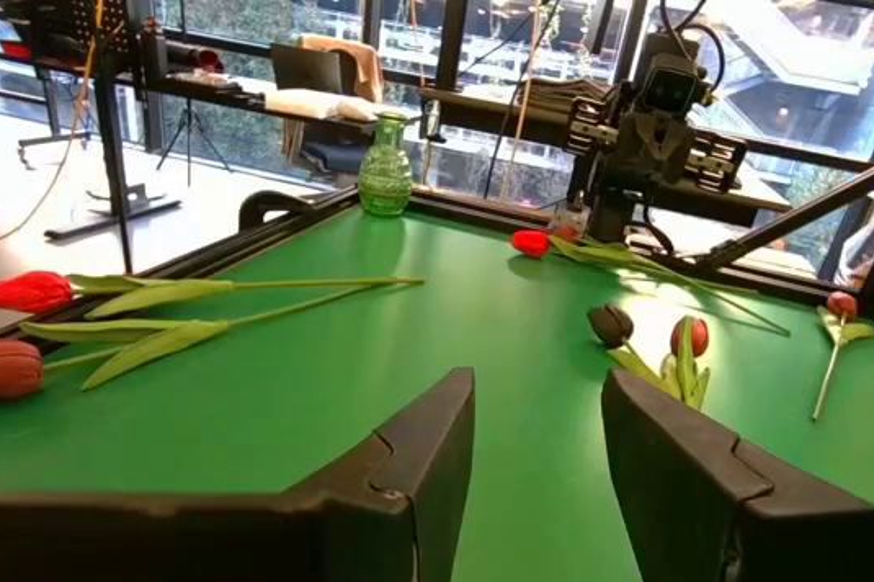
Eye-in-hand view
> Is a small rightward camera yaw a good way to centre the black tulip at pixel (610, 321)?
yes
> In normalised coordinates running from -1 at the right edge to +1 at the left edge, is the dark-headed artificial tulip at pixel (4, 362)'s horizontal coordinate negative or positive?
positive
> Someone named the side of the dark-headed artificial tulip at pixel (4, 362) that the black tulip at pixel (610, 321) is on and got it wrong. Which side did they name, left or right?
left
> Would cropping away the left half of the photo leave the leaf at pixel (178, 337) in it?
no
